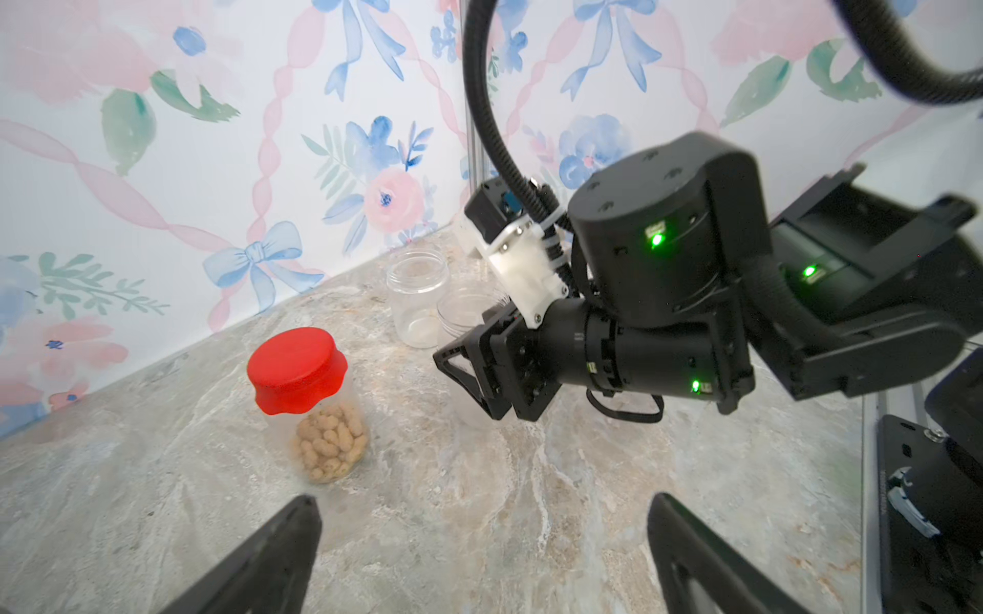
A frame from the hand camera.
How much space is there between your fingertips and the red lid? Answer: 219 mm
